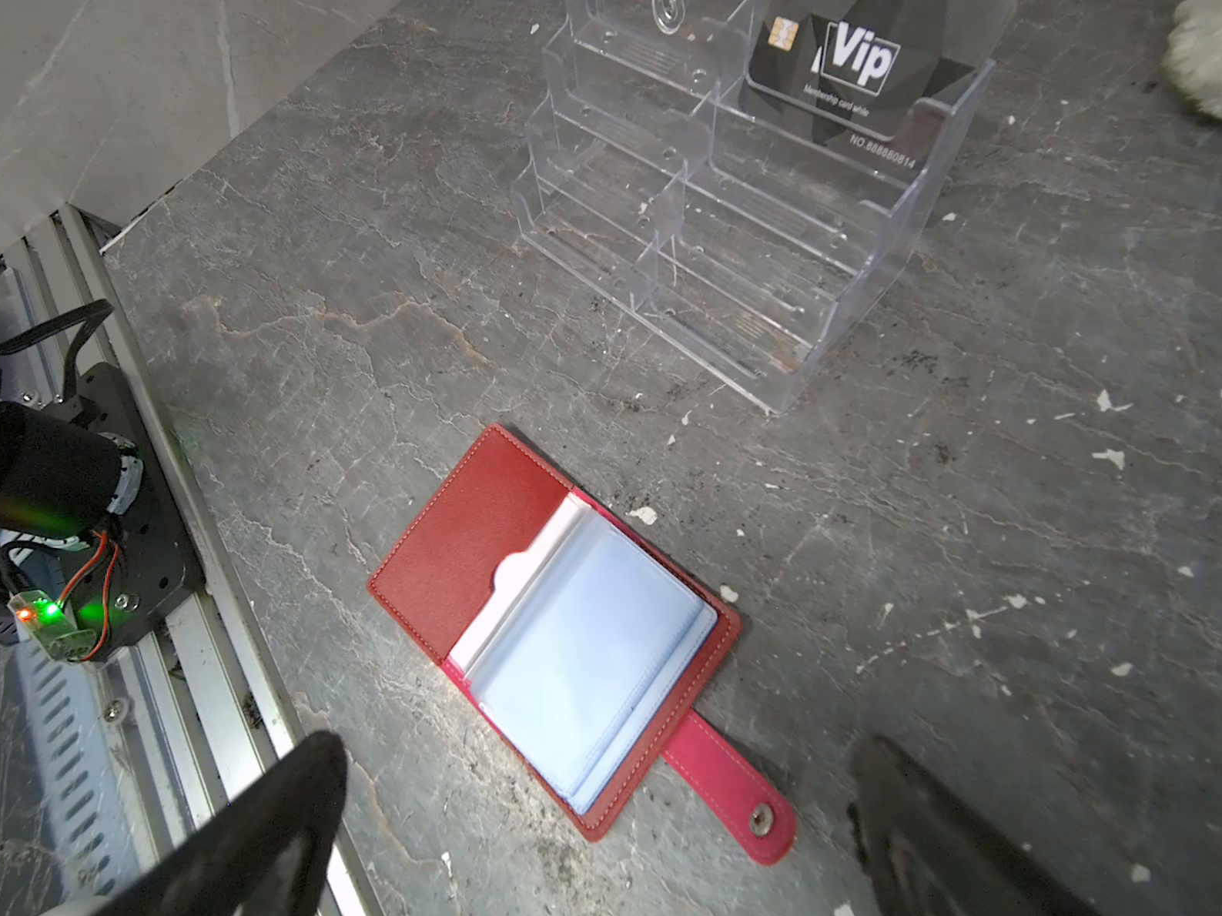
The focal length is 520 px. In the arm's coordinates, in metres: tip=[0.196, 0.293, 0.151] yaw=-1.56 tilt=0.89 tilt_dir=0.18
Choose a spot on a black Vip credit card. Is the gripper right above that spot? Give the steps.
Black Vip credit card: pixel (845, 59)
Where the gripper would land: (663, 724)
Offset right in the picture: about 0.091 m
Offset up in the picture: about 0.220 m
Picture right, in the arm's axes = (cos(yaw), sin(yaw)) = (cos(-1.56), sin(-1.56)) = (0.011, -1.000)
Picture up, in the arm's axes = (-sin(yaw), cos(yaw)) = (1.000, 0.011)
Move = offset right * picture right + offset up * picture up = 0.091 * (0.011, -1.000) + 0.220 * (1.000, 0.011) = (0.221, -0.089) m
Goal = tip + move = (0.196, 0.293) + (0.221, -0.089) = (0.417, 0.204) m
Distance to move = sqrt(0.221^2 + (-0.089)^2) = 0.238 m
Lined up (within 0.02 m)? 0.238 >= 0.02, so no
